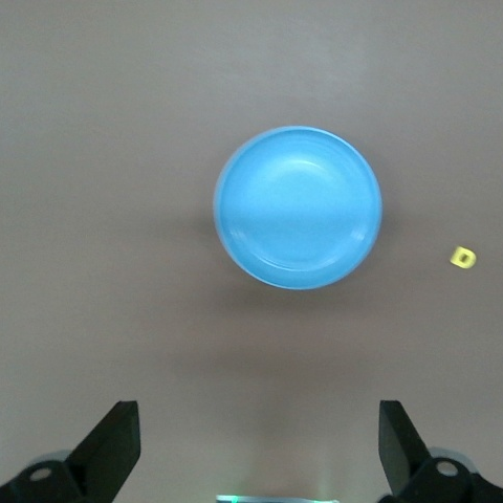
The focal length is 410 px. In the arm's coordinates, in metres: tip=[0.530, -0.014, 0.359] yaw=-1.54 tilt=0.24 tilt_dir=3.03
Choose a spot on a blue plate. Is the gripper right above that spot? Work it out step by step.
Blue plate: at (298, 206)
Where the gripper would land: (286, 214)
Gap right in the image ≈ 0.014 m
Gap up in the image ≈ 0.009 m
Image right, in the arm's axes = (cos(yaw), sin(yaw)) = (cos(-1.54), sin(-1.54)) = (0.031, -1.000)
Image up, in the arm's axes = (-sin(yaw), cos(yaw)) = (1.000, 0.031)
Move = gap right × image right + gap up × image up = 0.014 × (0.031, -1.000) + 0.009 × (1.000, 0.031) = (0.009, -0.014) m
New position = tip + move = (0.530, -0.014) + (0.009, -0.014) = (0.539, -0.028) m
Length of the move = √(0.009² + (-0.014)²) = 0.017 m
Lined up (within 0.02 m)? 0.017 < 0.02, so yes
